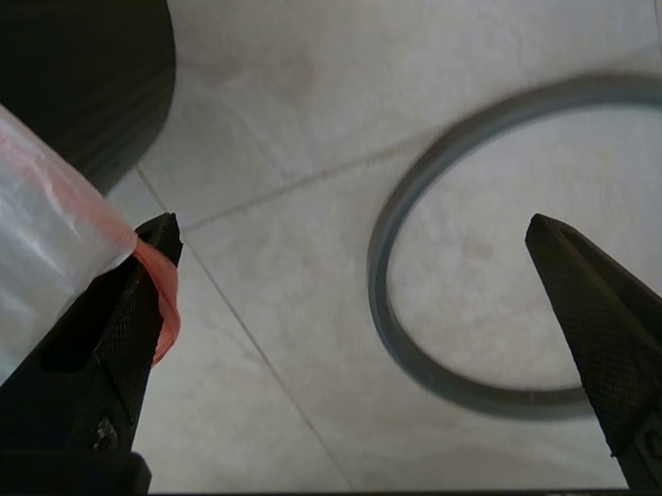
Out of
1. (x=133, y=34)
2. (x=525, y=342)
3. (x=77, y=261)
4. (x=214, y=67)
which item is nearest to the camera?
(x=77, y=261)

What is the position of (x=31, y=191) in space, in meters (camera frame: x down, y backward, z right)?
(-0.010, -0.077, -0.052)

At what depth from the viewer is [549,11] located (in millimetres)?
234

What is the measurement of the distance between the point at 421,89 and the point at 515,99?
5.2cm

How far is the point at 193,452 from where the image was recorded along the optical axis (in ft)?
1.487

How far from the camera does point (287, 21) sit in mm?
248

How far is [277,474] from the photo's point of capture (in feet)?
1.509

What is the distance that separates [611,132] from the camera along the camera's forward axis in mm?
264

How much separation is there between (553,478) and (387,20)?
41.9cm

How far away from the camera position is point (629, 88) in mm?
246

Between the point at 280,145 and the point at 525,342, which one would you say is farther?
the point at 525,342

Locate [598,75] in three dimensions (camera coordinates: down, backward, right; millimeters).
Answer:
(-92, -248, 142)

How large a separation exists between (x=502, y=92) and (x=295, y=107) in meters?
0.117

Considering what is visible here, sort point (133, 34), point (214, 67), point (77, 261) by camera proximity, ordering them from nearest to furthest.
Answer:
point (77, 261) < point (133, 34) < point (214, 67)

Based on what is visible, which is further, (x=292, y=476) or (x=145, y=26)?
(x=292, y=476)

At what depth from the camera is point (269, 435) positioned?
430 mm

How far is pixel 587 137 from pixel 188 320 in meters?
0.303

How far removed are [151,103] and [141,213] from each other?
0.314 feet

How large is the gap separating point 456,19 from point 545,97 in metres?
0.065

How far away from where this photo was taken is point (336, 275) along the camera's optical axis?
0.331 metres

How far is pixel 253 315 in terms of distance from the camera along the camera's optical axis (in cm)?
35.6

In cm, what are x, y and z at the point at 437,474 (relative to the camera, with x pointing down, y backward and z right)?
(21.4, -43.9, 9.9)

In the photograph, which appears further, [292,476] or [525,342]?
[292,476]
